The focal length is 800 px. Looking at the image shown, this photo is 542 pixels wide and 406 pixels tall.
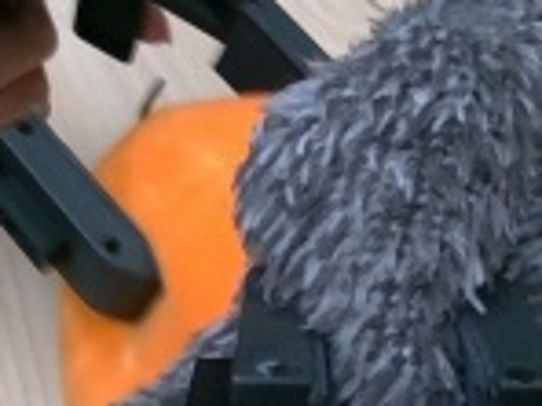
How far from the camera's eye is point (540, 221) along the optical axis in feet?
0.283

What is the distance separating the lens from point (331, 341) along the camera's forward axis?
0.260 ft

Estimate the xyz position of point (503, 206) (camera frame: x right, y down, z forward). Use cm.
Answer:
(2.4, 0.0, 8.3)

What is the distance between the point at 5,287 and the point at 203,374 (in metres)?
0.214

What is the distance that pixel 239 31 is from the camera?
0.182 metres

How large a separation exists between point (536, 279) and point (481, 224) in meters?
0.011

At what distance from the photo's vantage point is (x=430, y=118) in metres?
0.083

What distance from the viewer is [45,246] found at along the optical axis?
143 millimetres

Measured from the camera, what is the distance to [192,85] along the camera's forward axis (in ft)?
1.195

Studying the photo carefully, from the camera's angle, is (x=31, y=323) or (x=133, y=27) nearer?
(x=133, y=27)

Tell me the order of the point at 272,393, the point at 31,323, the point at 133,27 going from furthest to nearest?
the point at 31,323, the point at 133,27, the point at 272,393

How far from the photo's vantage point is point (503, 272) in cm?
8.6

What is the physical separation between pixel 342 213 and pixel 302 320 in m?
0.012

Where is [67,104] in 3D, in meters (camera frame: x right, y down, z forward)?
(-0.090, -0.044, 0.361)

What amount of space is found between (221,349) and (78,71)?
0.313 metres

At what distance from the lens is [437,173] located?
0.082 metres

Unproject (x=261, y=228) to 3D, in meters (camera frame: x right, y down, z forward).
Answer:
(-0.001, 0.003, 0.087)

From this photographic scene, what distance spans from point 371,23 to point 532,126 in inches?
12.64

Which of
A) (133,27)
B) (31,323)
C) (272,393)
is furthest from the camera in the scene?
(31,323)

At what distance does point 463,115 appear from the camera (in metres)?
0.082

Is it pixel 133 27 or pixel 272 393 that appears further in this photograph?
pixel 133 27

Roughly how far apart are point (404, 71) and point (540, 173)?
0.061 ft
